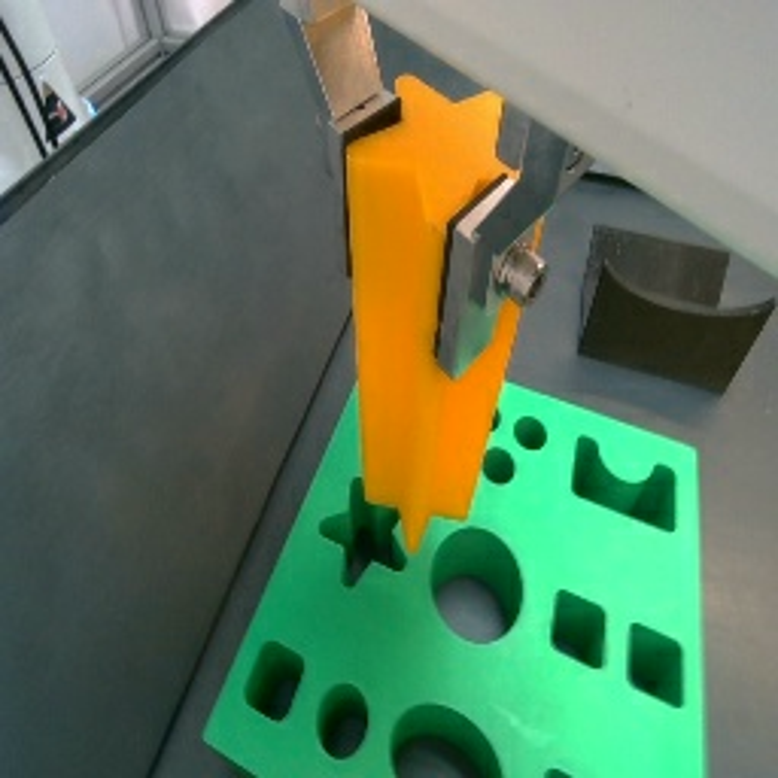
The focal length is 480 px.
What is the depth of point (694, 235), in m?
0.506
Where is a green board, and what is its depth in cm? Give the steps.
Position in the image: (578, 542)
Endpoints: (271, 581), (697, 581)
Span in the image = 697 − 271 = 426 px
True span ≈ 24.2 cm
Distance from the camera = focal length × true span / span in the image = 480 × 24.2 / 426 = 27.3 cm
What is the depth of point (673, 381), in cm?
40.5
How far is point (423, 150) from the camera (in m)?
0.132
